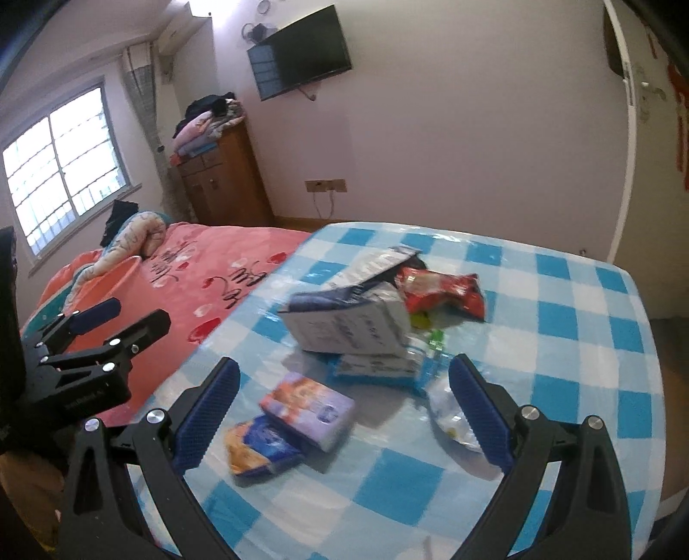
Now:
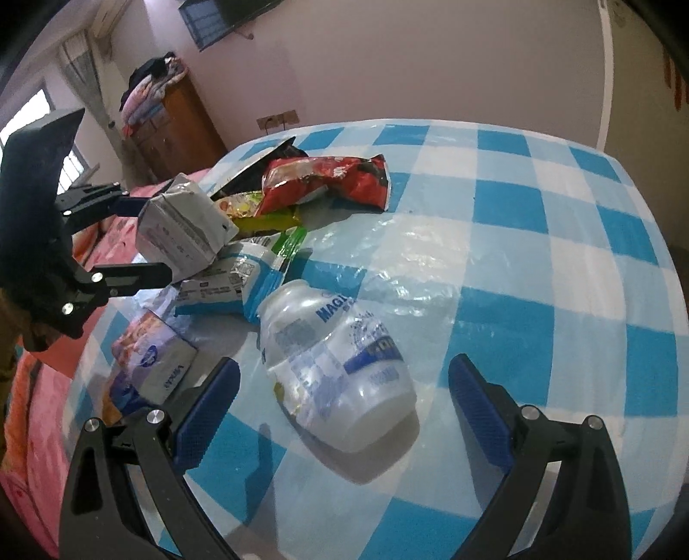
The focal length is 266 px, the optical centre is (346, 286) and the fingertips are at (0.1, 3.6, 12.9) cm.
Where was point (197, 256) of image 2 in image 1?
[390, 344]
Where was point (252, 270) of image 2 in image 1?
[421, 358]
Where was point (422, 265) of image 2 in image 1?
[512, 360]
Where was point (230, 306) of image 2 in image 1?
[396, 380]
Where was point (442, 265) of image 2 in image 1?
[523, 360]
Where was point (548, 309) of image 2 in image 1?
[577, 384]
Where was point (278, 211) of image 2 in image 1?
[417, 313]
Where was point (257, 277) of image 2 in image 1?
[423, 363]
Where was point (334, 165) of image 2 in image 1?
[453, 283]
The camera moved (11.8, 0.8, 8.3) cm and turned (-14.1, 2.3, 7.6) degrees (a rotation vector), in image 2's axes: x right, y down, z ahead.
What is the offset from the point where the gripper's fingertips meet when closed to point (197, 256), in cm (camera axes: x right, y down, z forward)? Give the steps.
Match in image 1: (390, 344)
Lens distortion: too large to triangulate
Estimated depth: about 14.2 cm
Right of the camera: about -9.0 cm
Down from the camera: about -1.8 cm
Offset = (right, down, depth) - fingertips = (-9.0, -1.8, 14.2) - (0.1, 3.6, 12.9) = (-9.1, -5.4, 1.3) cm
Between the fingers? no
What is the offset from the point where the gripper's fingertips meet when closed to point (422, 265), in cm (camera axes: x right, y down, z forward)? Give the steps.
Match in image 1: (512, 360)
Lens distortion: too large to triangulate
Estimated depth: about 15.5 cm
Right of the camera: about 4.6 cm
Down from the camera: about -1.2 cm
Offset = (right, down, depth) - fingertips = (4.6, -1.2, 15.5) - (0.1, 3.6, 12.9) = (4.5, -4.8, 2.6) cm
Between the fingers? no
